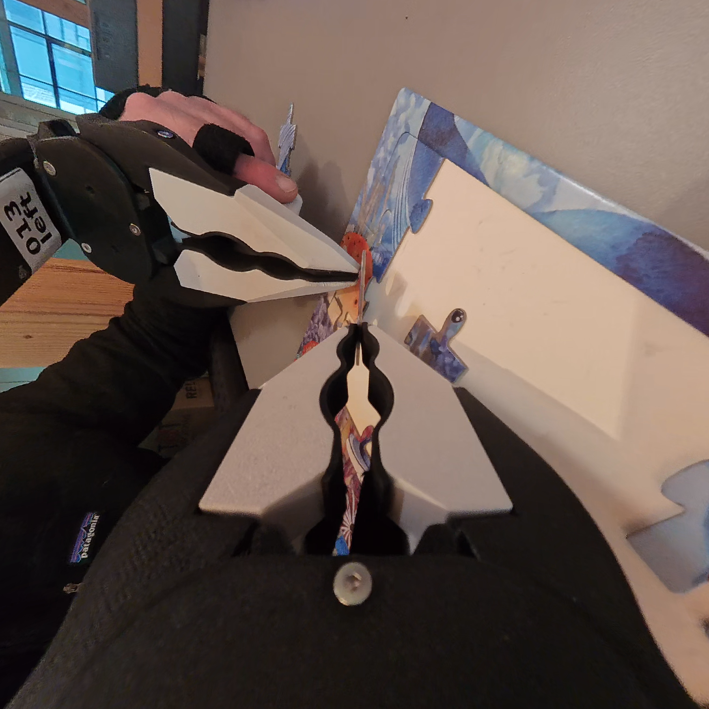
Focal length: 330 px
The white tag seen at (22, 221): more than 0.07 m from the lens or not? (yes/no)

Yes

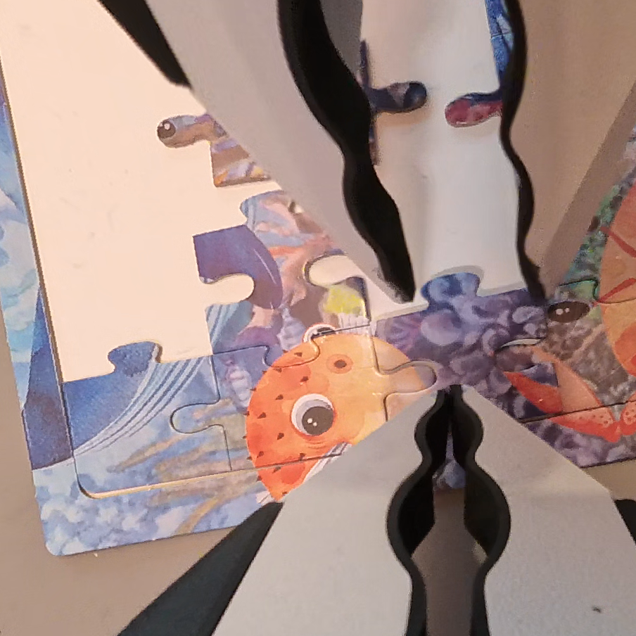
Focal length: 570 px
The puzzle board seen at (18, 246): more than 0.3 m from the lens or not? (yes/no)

No

